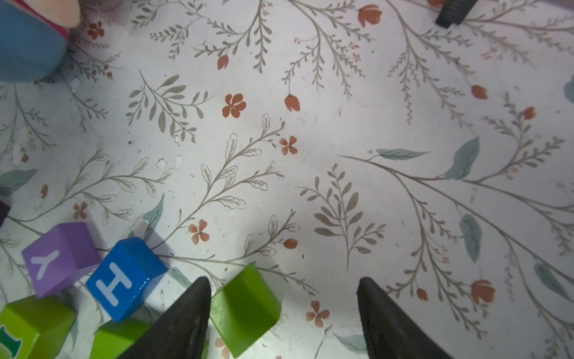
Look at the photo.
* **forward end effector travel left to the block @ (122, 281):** 1.3 centimetres.
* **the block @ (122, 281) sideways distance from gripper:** Left 9.2 centimetres.
